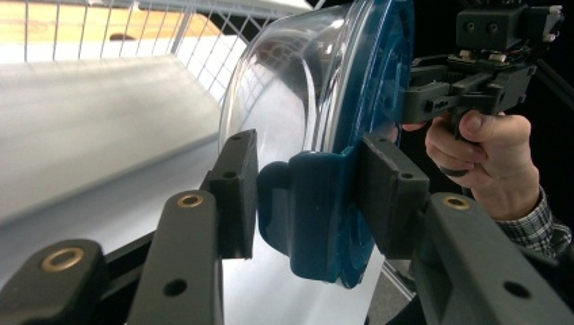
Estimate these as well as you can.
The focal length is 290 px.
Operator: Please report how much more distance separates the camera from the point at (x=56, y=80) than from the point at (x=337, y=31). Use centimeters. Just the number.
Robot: 18.7
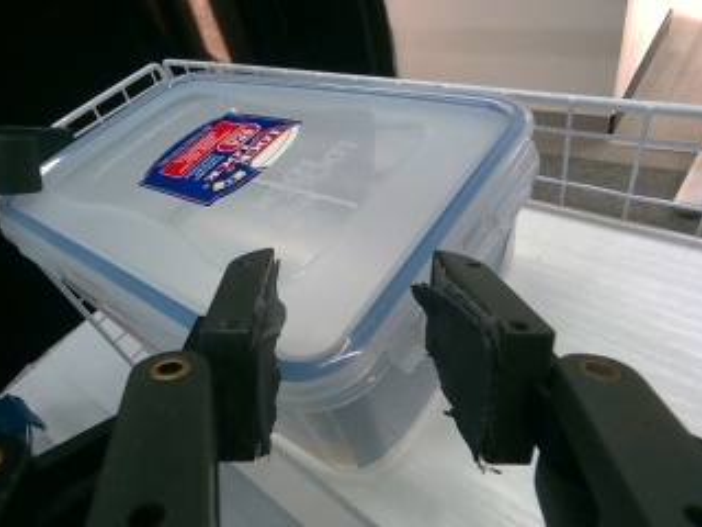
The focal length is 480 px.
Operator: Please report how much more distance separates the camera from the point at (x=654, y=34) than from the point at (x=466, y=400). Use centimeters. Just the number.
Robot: 153.6
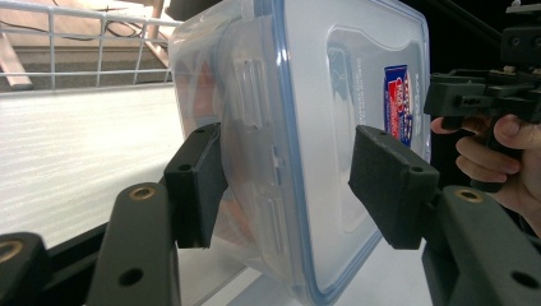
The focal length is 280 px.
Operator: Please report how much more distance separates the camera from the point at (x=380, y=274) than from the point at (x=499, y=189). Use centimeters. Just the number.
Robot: 20.8
